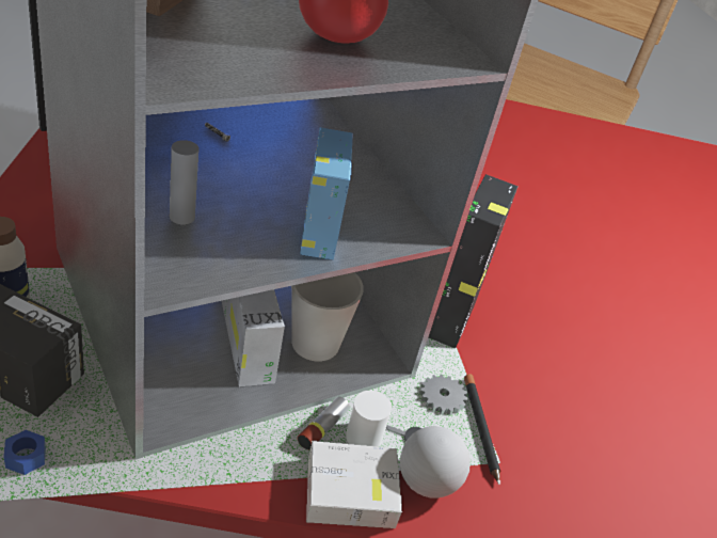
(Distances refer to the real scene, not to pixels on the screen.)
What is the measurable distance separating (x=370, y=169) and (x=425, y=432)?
0.276 m

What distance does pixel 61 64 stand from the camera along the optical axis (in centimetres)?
71.4

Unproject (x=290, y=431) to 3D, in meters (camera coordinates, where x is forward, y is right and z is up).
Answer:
(0.814, -0.067, -0.162)

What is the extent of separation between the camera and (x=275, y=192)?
78.9 cm

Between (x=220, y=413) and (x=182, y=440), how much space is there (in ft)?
0.155

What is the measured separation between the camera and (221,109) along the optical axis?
88.5cm

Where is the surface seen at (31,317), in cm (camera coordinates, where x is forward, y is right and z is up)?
(77.3, -30.5, -4.5)

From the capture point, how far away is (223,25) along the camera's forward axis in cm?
63.0

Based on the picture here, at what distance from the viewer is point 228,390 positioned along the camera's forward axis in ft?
2.728

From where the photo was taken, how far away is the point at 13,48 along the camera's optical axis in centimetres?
245.6

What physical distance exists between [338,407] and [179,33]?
1.304ft

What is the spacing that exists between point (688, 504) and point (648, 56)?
1320 mm

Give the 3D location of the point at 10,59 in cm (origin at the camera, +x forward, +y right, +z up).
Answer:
(240.7, -101.1, 60.9)

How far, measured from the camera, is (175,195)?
2.329 ft

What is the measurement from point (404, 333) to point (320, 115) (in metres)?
0.259

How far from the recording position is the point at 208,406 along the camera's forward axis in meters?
0.812

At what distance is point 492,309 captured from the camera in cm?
100.7

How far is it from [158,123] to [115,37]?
316 mm
